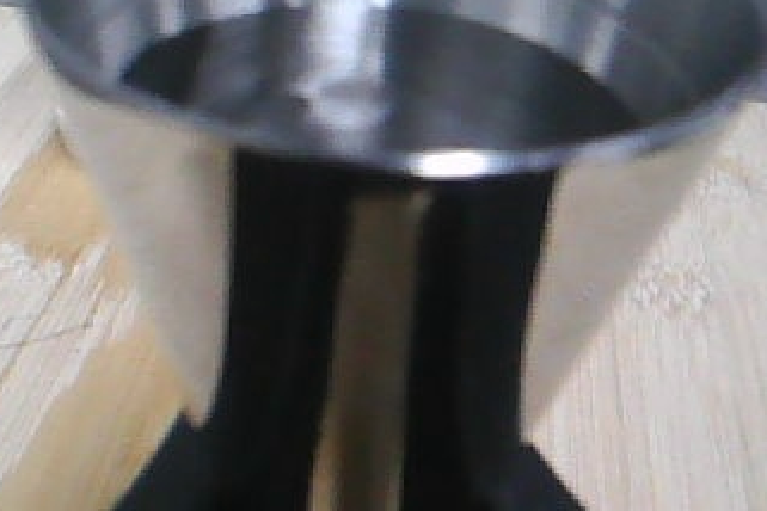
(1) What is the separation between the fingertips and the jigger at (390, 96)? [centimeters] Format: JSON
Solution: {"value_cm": 4.0}
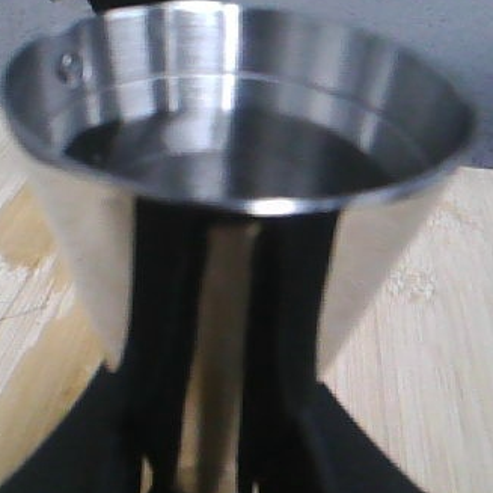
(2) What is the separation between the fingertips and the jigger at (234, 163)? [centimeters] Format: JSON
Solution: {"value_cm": 4.6}
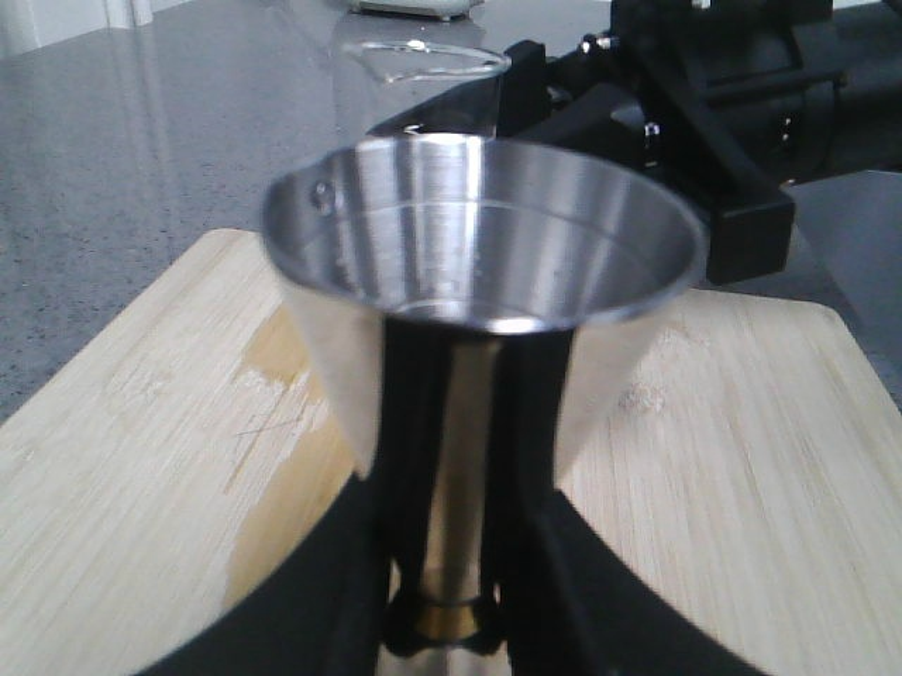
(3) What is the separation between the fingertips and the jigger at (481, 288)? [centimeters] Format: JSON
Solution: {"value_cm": 3.8}
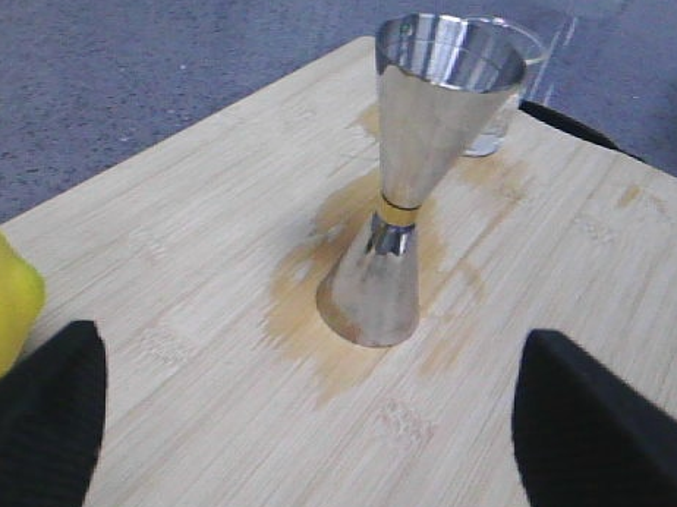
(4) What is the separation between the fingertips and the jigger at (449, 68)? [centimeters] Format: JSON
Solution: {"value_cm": 14.1}
